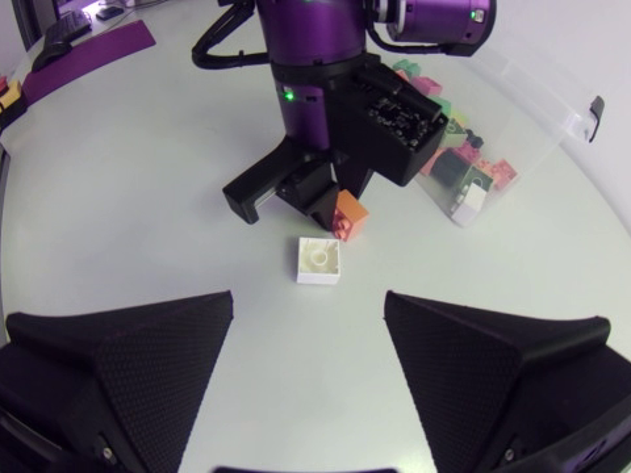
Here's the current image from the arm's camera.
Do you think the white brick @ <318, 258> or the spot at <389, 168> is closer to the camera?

the spot at <389, 168>

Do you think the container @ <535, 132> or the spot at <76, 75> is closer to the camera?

the container @ <535, 132>

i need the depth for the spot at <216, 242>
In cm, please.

25.0 cm

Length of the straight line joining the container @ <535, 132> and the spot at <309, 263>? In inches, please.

7.9 in

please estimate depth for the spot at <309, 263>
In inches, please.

9.3 in

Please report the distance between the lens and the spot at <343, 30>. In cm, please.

12.2 cm

